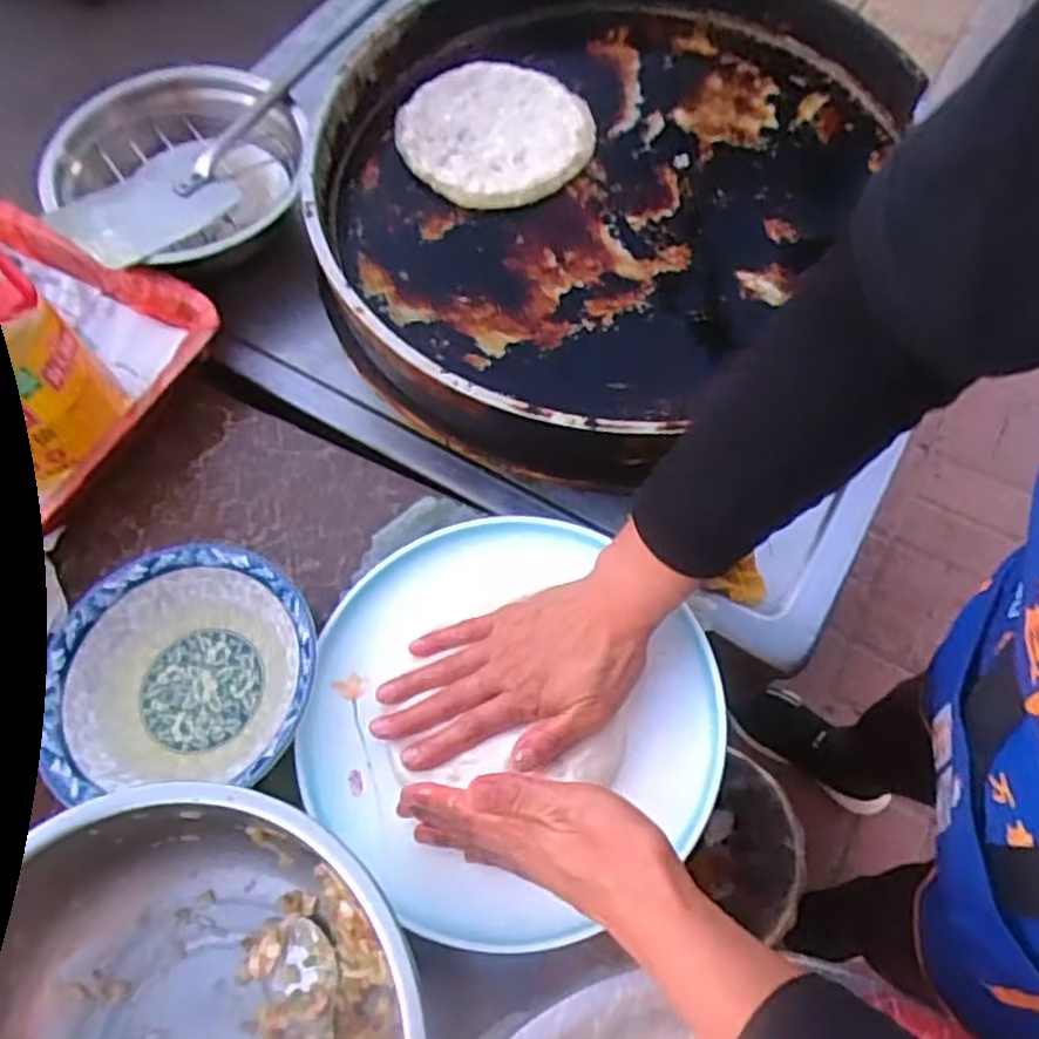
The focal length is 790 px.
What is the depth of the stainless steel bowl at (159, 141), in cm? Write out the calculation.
Endpoints: (39, 164), (301, 164)
Actual size: about 22.8 cm
Size in pixels = 301 - 39 = 262 px
Depth = focal length * actual size / size in pixels = 790 * 22.8 / 262 = 68.7 cm
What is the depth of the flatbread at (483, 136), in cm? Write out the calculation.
Endpoints: (393, 136), (596, 136)
Actual size: about 18.7 cm
Size in pixels = 596 - 393 = 203 px
Depth = focal length * actual size / size in pixels = 790 * 18.7 / 203 = 72.8 cm
